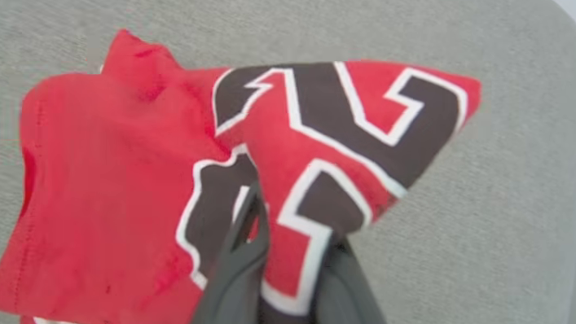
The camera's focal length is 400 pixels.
sensor-to-spot at x=503, y=4 distance (centimetres) = 36.1
camera range to the spot at x=461, y=291 (centimetres) = 27.7
the spot at x=162, y=33 camera distance (centimetres) = 26.8
the spot at x=503, y=4 ↔ the spot at x=461, y=291 distance (centimetres) = 25.9
the spot at x=524, y=126 z distance from camera (centimetres) = 32.6
